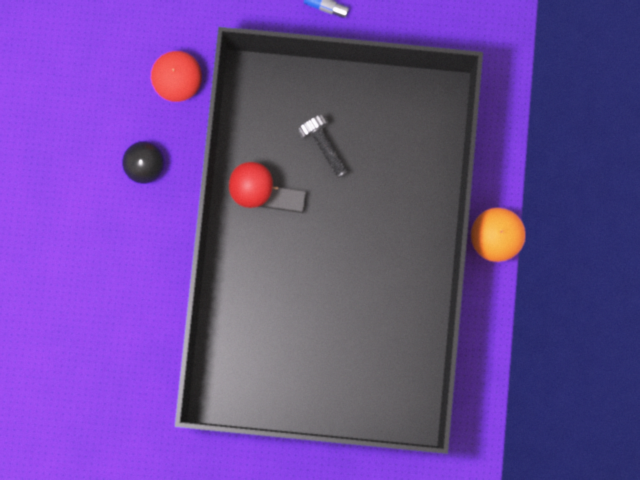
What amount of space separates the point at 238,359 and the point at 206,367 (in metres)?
0.051

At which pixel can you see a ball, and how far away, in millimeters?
(143, 162), 2184 millimeters

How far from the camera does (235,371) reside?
221.3 cm

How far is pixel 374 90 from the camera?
2260 mm

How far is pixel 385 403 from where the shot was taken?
7.243ft

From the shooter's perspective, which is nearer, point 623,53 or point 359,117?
point 359,117

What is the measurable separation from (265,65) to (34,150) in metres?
0.388

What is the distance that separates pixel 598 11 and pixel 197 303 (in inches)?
55.47

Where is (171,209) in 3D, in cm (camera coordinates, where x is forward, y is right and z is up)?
(224.3, -23.3, 4.8)

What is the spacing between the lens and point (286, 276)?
2229 mm

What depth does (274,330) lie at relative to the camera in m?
2.220

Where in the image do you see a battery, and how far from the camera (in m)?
(329, 7), 2.257 m

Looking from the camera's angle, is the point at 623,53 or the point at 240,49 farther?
the point at 623,53

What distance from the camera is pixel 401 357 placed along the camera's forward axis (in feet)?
7.267

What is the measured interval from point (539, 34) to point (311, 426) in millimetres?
1315

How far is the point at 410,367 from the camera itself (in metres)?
2.213

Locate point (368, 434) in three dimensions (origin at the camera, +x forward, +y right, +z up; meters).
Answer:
(2.202, 0.075, -0.299)

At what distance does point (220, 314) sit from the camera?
222.2cm
